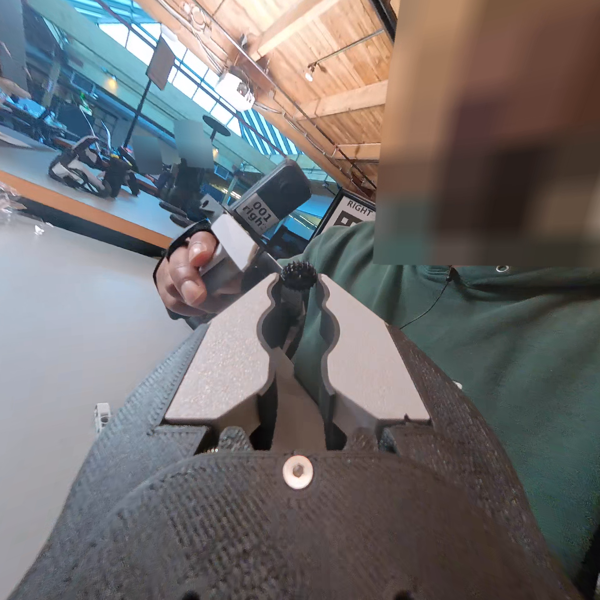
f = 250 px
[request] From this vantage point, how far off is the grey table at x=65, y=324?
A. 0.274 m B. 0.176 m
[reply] A
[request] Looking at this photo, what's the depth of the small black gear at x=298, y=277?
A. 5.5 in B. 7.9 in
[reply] A
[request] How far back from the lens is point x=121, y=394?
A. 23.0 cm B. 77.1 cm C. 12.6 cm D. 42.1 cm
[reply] A
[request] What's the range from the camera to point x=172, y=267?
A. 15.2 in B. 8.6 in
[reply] B
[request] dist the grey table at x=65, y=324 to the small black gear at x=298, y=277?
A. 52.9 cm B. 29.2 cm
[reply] B
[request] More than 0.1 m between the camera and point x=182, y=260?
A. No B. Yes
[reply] B
